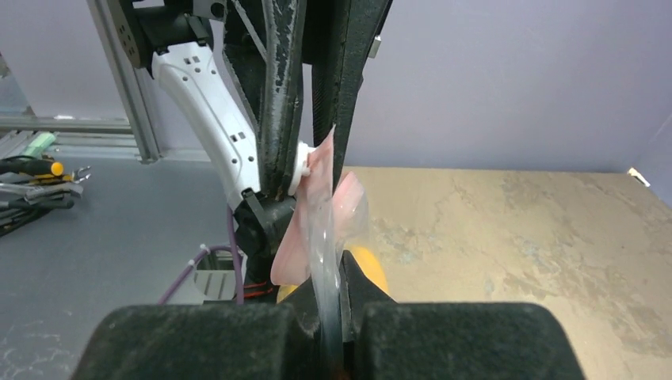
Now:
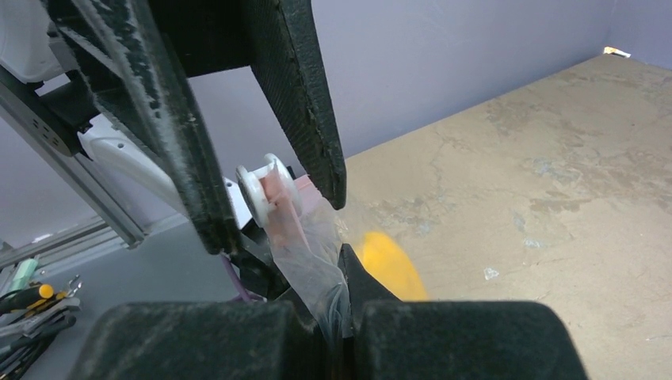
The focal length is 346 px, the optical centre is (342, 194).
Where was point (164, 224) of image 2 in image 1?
[180, 154]
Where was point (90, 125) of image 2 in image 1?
[167, 51]
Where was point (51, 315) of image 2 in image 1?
[54, 192]
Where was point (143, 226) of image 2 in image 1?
[161, 147]
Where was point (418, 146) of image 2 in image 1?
[431, 184]
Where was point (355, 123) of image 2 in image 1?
[385, 139]
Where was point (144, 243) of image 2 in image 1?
[157, 163]
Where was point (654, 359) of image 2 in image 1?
out of view
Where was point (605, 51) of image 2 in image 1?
[629, 171]
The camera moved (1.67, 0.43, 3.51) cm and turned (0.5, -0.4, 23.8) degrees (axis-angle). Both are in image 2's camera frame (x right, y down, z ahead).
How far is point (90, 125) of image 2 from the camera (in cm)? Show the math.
In image 1: (167, 51)
Lens distortion: small
Without the rotation = (167, 51) rotated by (-0.5, 0.4, -23.8) degrees = (129, 137)
Shift in x = 129 − 90 = 39 px
Pixels from centre = 129 − 342 = -213 px
Depth = (focal length × move right − pixels from centre × move ahead) / shift = (346 × 1.67 − (-213) × 3.51) / 39 = (577.82 − (-747.63)) / 39 = 1325.45 / 39 = 34.0 cm
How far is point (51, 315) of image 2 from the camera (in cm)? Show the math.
In image 1: (54, 192)
Lens distortion: small
Without the rotation = (54, 192) rotated by (-0.5, 0.4, -23.8) degrees = (82, 310)
Shift in x = 82 − 51 = 31 px
Pixels from centre = 82 − 342 = -260 px
Depth = (focal length × move right − pixels from centre × move ahead) / shift = (346 × 1.67 − (-260) × 3.51) / 31 = (577.82 − (-912.6)) / 31 = 1490.42 / 31 = 48.1 cm
